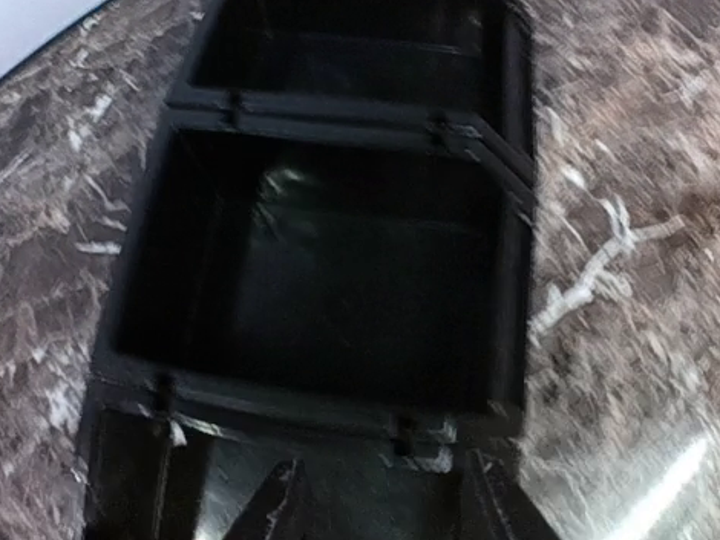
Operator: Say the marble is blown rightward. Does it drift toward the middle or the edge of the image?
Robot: The edge.
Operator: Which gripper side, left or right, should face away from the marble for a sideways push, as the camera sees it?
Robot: Left.
